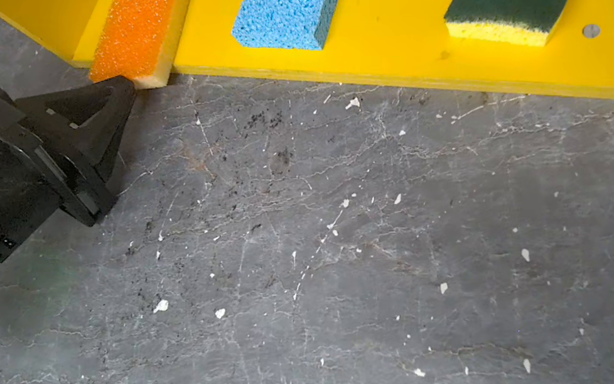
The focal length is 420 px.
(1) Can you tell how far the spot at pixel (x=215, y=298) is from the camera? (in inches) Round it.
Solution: 12 in
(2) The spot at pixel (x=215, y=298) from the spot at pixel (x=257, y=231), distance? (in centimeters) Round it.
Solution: 5 cm
